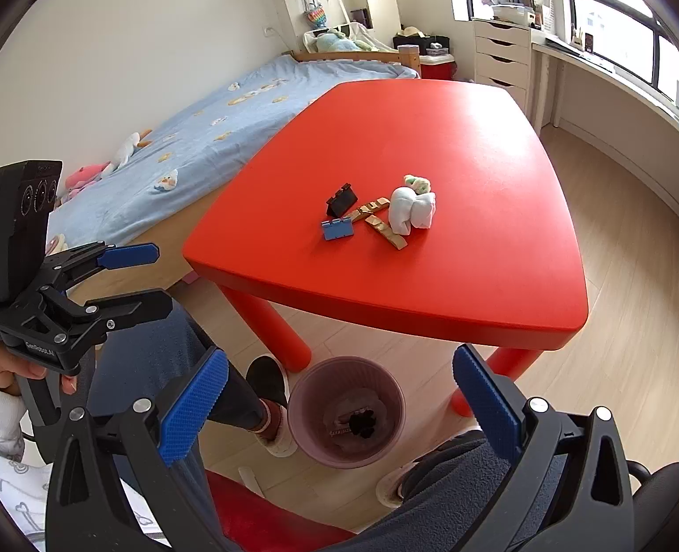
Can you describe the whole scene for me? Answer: A red table stands in a bright room with a light wood floor, with a few small items grouped on its top. Someone is sitting at it with a round bin on the floor between their feet, and black gripper parts with blue pads show at the left and bottom. Behind the table are a bed with a light blue cover and a white desk by the window.
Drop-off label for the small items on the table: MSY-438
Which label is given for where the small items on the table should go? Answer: MSY-438
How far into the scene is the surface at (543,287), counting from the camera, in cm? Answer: Somewhere near 20.6 centimetres.
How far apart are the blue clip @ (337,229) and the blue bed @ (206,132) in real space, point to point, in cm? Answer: Close to 95.7 centimetres.
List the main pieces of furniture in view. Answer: Red table, bed, white desk, drawer unit
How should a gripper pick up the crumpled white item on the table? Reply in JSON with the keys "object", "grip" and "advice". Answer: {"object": "crumpled white item", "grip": "gentle pinch", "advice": "Close the jaws slowly around its sides and lift straight up, without dragging the small things next to it."}
